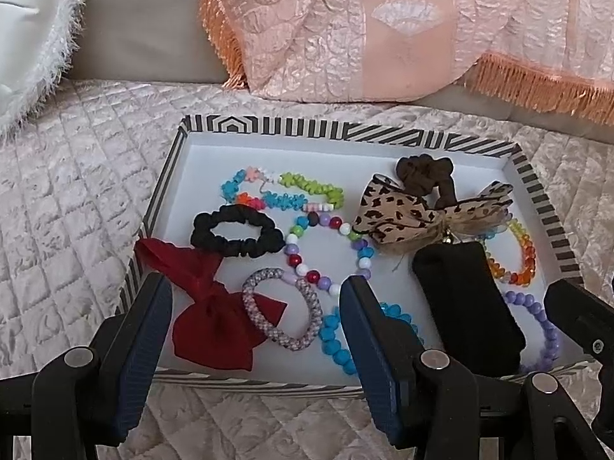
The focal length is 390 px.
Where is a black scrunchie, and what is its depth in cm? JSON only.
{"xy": [202, 232], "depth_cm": 27.3}
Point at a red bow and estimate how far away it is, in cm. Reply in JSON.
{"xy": [209, 309], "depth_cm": 23.2}
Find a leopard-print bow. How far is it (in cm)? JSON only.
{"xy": [393, 213], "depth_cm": 27.2}
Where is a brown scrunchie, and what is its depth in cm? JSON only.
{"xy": [423, 169], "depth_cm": 32.1}
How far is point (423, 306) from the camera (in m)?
0.252
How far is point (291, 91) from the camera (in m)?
0.435
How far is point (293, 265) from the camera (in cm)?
27.7
